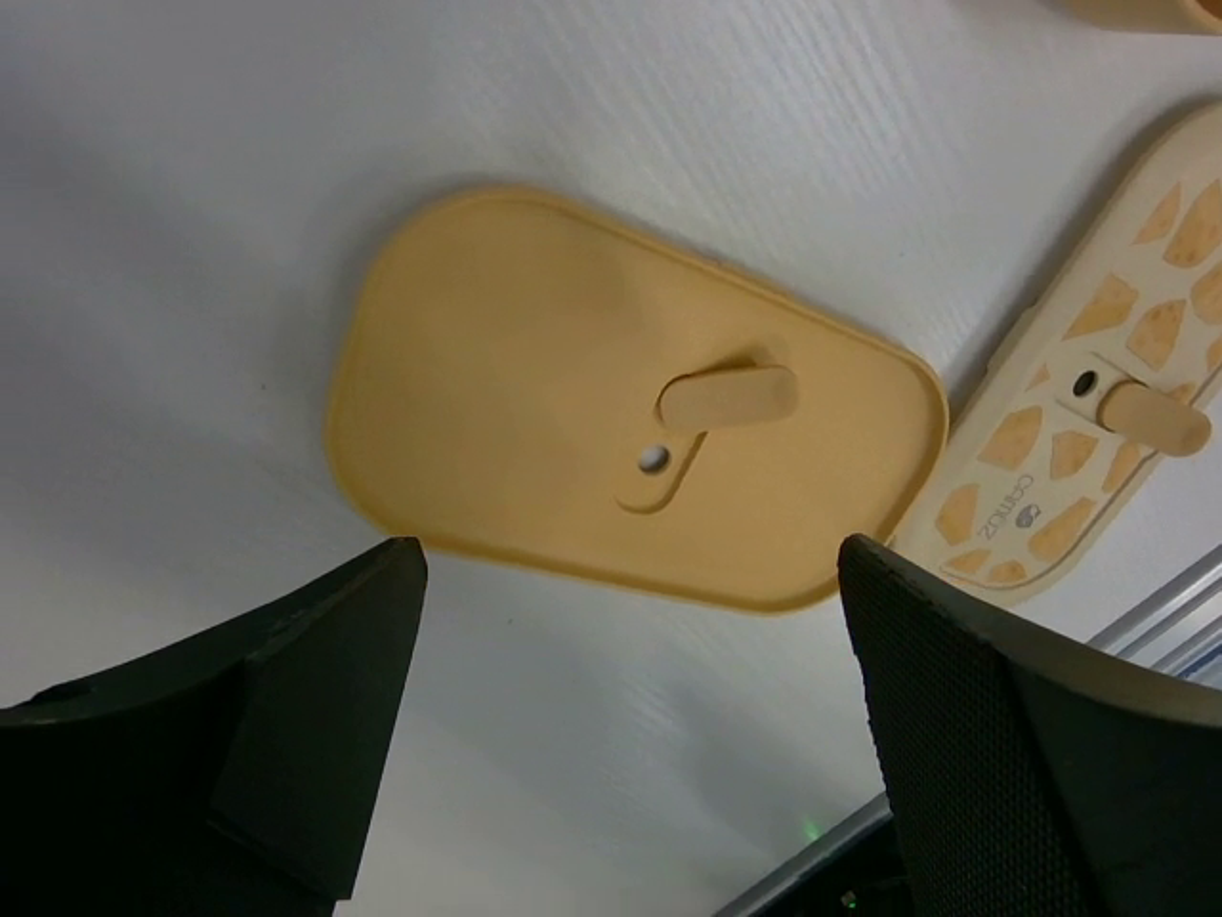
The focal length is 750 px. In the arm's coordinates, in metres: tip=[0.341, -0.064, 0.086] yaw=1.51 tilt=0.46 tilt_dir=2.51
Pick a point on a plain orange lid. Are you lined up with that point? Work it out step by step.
Plain orange lid: at (629, 402)
Where the gripper would land: (565, 422)
Error right in the image: about 0.019 m
Error up in the image: about 0.004 m
Image right, in the arm's axes = (cos(yaw), sin(yaw)) = (cos(1.51), sin(1.51)) = (0.061, 0.998)
Image up, in the arm's axes = (-sin(yaw), cos(yaw)) = (-0.998, 0.061)
Move = error right * image right + error up * image up = 0.019 * (0.061, 0.998) + 0.004 * (-0.998, 0.061) = (-0.003, 0.019) m
Target = tip + move = (0.341, -0.064) + (-0.003, 0.019) = (0.338, -0.045) m
Distance to move = sqrt((-0.003)^2 + 0.019^2) = 0.019 m
Lined up (within 0.02 m)? 0.019 < 0.02, so yes
